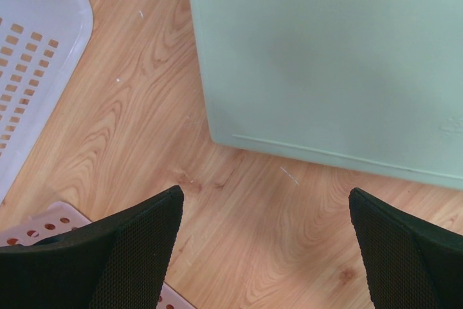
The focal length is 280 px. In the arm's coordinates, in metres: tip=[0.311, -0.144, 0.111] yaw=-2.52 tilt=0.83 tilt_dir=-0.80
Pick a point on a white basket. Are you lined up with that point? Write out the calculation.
White basket: at (39, 28)
Going straight down, the gripper lands at: (285, 172)
Offset right in the picture ≈ -0.207 m
Offset up in the picture ≈ 0.120 m
Picture right, in the arm's axes = (cos(yaw), sin(yaw)) = (cos(-2.52), sin(-2.52)) = (-0.813, -0.582)
Picture up, in the arm's axes = (-sin(yaw), cos(yaw)) = (0.582, -0.813)
Move = offset right · picture right + offset up · picture up = -0.207 · (-0.813, -0.582) + 0.120 · (0.582, -0.813) = (0.238, 0.023) m
New position = tip + move = (0.311, -0.144) + (0.238, 0.023) = (0.549, -0.121) m
Length of the move = √(0.238² + 0.023²) = 0.239 m
Lined up (within 0.02 m)? 0.239 ≥ 0.02, so no
